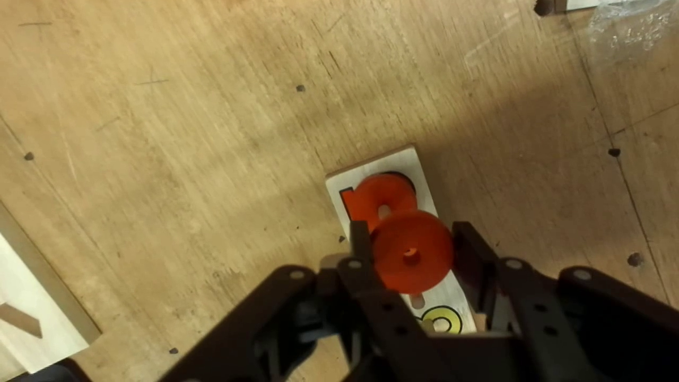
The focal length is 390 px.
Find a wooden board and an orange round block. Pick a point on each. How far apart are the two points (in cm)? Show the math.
Wooden board: pixel (446, 305), depth ≈ 24.1 cm
Orange round block: pixel (411, 237), depth ≈ 16.3 cm
Gap in the image plane ≈ 6.3 cm
Depth gap = 24.1 - 16.3 = 7.8 cm
Total distance = √(gap in the image plane² + depth gap²) = √(6.3² + 7.8²) = 10.0 cm
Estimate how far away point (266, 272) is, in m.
0.249
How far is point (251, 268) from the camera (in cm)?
24.8
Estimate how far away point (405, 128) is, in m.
0.220
